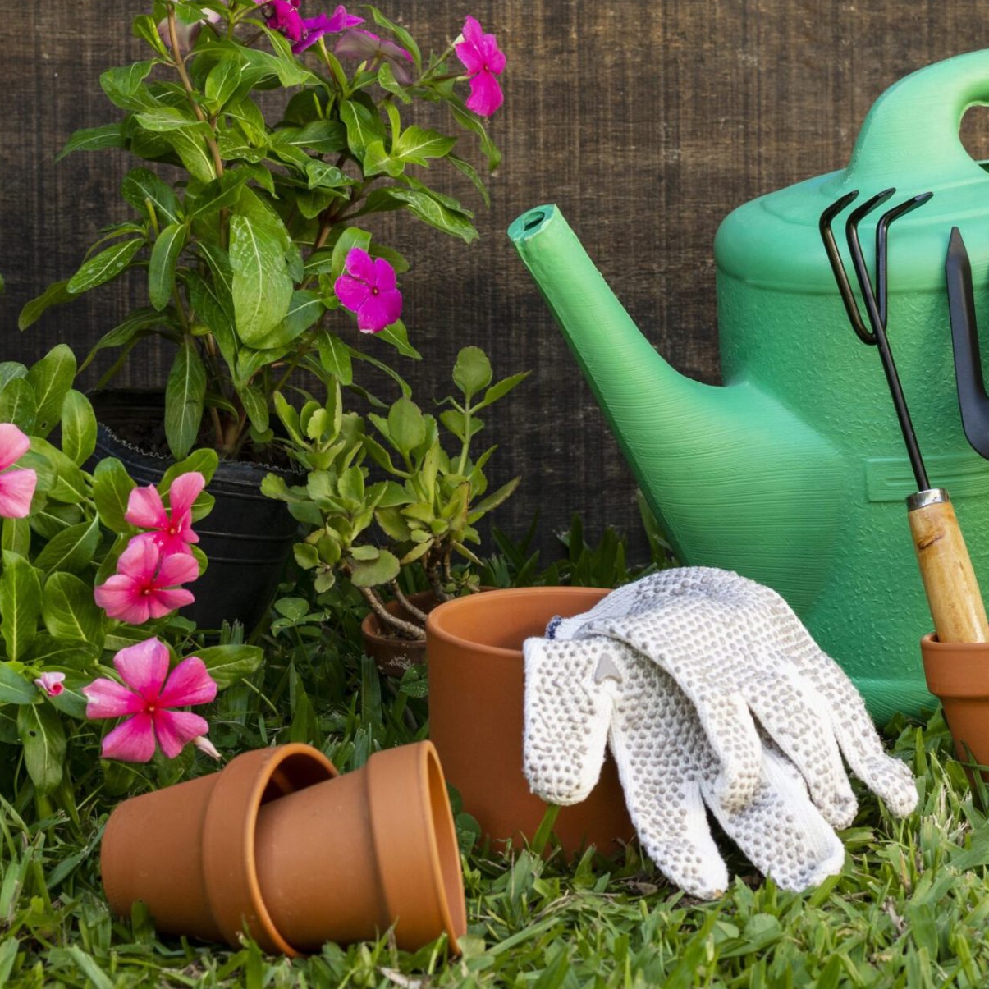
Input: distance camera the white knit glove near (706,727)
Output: 1.11 m.
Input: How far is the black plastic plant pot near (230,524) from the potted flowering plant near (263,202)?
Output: 0.20 m.
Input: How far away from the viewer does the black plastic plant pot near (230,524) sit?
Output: 1.36 m.
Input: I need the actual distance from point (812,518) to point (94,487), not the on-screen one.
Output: 0.41 m.
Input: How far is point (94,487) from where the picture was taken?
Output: 1.18 m.
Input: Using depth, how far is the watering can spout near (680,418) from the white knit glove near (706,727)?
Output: 0.23 m.
